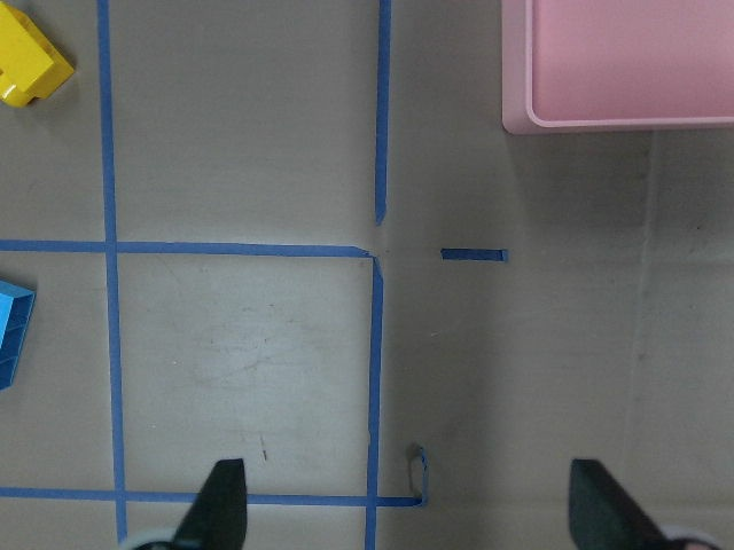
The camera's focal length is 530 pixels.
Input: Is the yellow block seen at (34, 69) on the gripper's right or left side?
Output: left
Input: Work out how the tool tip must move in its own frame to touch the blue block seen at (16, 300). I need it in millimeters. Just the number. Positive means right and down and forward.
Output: -319, -3, +296
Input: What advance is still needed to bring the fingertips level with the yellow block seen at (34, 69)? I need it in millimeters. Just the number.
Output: 289
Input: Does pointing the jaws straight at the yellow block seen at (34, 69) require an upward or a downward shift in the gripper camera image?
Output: up
